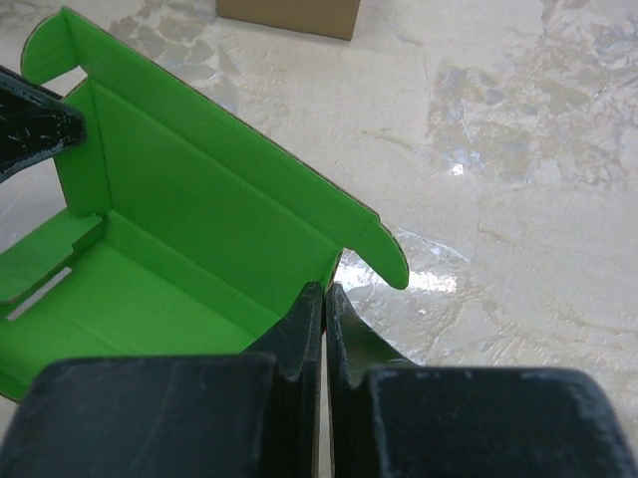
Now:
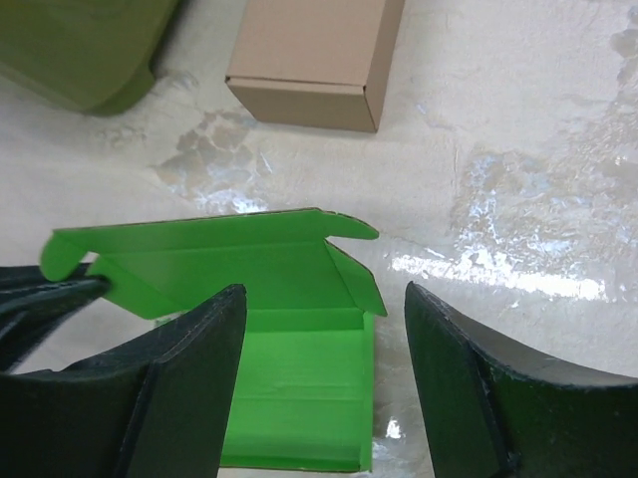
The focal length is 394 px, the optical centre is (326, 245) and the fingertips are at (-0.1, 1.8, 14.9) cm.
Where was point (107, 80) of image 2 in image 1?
out of view
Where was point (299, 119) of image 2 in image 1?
[273, 14]
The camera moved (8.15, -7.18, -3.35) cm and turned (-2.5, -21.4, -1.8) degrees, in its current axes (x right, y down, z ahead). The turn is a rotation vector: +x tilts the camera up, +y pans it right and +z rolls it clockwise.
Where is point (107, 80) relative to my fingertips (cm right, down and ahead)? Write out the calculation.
Match in image 1: out of view, so can't triangulate
Depth by eye ≈ 28.7 cm
Right of the camera ≈ -16.3 cm
Down from the camera ≈ -12.2 cm
From the fingertips = (right, down, depth) − fingertips = (-16.3, -12.2, 28.7) − (-0.1, 1.8, 14.9) = (-16.2, -14.0, 13.8) cm
Between the fingers? no
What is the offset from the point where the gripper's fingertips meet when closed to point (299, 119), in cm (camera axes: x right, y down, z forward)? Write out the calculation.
Match in image 1: (273, 14)
Lens distortion: small
With the camera's turn undone = (273, 14) rotated by (2.5, 21.4, 1.8) degrees = (431, -15)
Disparity in y = -15 − 119 = -134 px
Pixels from centre = -15 − 245 = -260 px
Depth = (focal length × move down − pixels from centre × move ahead) / disparity = (394 × (-7.18) − (-260) × (-3.35)) / (-134) = (-2828.92 − 871) / (-134) = -3699.92 / (-134) = 27.6 cm
Right of the camera = (x − centre x) × depth / focal length = (299 − 326) × 27.6 / 394 = -1.9 cm
Down from the camera = (y − centre y) × depth / focal length = (119 − 245) × 27.6 / 394 = -8.8 cm
From the fingertips = (right, down, depth) − fingertips = (-1.9, -8.8, 27.6) − (-0.1, 1.8, 14.9) = (-1.8, -10.6, 12.7) cm
Between the fingers? no
